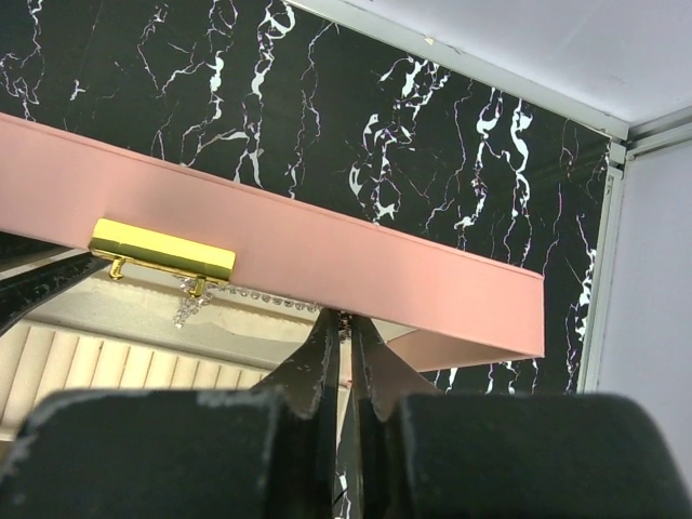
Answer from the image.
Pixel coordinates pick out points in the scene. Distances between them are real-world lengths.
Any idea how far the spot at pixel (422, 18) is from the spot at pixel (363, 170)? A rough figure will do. About 0.16 m
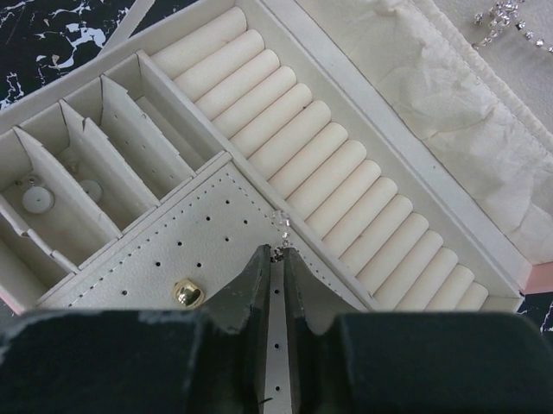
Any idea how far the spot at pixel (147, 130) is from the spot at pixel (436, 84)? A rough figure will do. About 0.14 m
